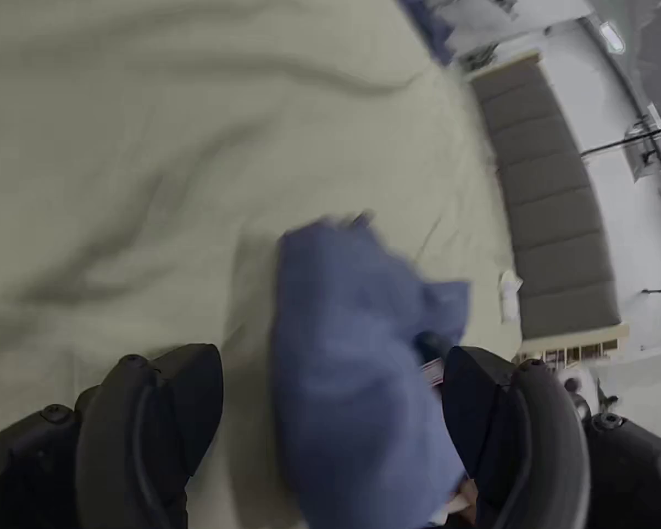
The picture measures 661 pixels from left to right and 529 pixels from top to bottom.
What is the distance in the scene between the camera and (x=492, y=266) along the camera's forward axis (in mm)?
623

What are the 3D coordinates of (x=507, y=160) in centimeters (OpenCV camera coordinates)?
(67.1, -37.1, 100.7)

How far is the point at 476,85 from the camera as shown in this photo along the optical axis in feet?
3.645

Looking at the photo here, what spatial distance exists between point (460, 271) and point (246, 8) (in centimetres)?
37.0

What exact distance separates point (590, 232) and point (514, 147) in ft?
1.416

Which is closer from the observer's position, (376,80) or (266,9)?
(266,9)

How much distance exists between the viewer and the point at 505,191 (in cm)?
100.9

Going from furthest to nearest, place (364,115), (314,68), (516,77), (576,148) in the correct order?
(516,77) → (576,148) → (364,115) → (314,68)

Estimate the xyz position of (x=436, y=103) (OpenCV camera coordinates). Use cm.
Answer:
(18.0, -26.6, 45.5)

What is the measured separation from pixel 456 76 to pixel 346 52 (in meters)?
0.823

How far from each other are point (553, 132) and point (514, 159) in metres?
0.193

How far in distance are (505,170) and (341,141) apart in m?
1.079

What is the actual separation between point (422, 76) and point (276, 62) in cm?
37.0

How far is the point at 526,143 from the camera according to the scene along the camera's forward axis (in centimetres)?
96.3

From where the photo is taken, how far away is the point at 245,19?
12.9 cm

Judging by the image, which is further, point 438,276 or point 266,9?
point 438,276

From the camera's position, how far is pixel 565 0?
157.9cm

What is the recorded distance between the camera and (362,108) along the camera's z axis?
0.731ft

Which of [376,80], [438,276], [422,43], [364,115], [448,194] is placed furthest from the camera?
[422,43]

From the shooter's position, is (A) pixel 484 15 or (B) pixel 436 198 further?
(A) pixel 484 15

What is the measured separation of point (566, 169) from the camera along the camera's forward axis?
86.4cm

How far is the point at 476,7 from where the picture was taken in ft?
7.246

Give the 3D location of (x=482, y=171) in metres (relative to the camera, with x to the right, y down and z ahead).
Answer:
(0.394, -0.230, 0.718)
